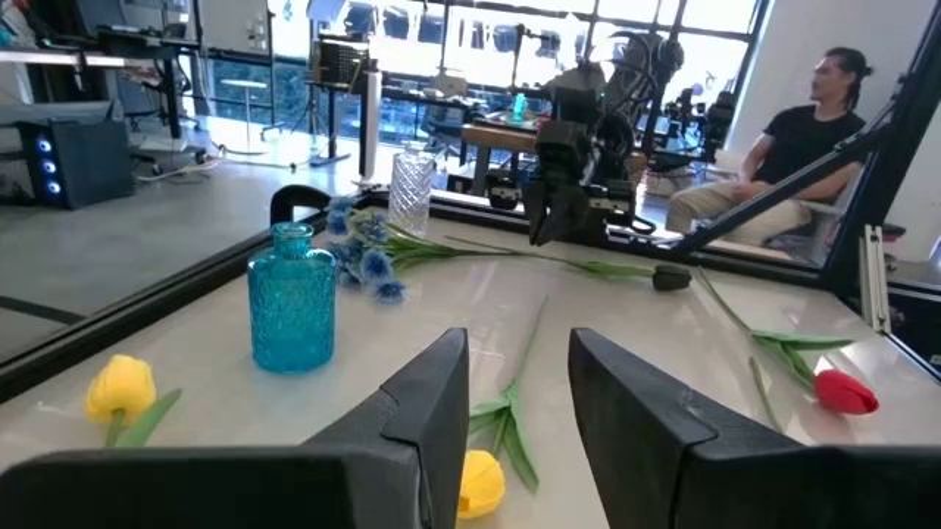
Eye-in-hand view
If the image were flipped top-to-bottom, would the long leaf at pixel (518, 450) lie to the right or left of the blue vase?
right
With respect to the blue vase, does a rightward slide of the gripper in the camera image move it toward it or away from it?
away from it
